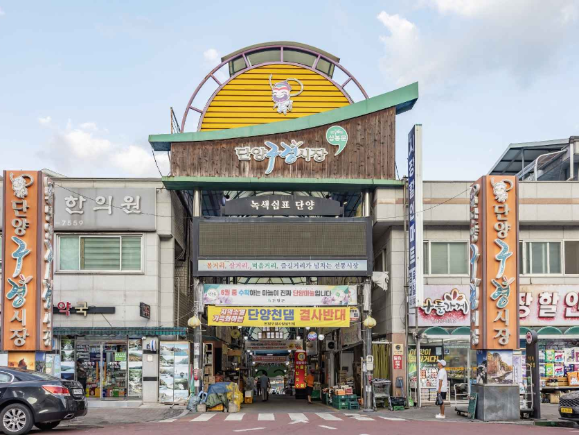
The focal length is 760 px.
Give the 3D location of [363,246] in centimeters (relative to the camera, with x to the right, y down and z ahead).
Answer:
(275, 107, 2798)

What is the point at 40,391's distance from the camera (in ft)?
54.0

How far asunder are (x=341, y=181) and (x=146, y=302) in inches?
342

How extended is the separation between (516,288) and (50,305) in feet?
46.7

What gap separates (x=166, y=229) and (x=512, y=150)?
58.8 feet

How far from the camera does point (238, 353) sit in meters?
47.6

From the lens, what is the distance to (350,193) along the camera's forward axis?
3117 cm

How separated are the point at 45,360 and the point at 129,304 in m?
4.54

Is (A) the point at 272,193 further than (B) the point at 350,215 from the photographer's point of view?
No

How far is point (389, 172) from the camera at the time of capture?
2909cm

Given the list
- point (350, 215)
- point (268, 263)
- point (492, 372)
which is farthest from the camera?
point (350, 215)

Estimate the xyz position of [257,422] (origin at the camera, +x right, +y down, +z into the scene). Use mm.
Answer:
(-848, 5399, 19998)

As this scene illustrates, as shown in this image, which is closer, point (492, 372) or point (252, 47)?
point (492, 372)

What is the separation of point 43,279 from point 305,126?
11.4 m

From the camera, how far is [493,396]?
2145 centimetres

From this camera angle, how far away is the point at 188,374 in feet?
93.0

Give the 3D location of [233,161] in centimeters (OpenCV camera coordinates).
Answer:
(-215, -211, 2894)

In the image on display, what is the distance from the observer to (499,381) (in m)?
21.9

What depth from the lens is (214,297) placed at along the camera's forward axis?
91.6 feet

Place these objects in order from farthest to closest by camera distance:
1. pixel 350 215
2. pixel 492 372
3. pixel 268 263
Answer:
pixel 350 215
pixel 268 263
pixel 492 372

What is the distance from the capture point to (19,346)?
23.0 m

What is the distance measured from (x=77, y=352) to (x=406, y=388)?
1253 centimetres
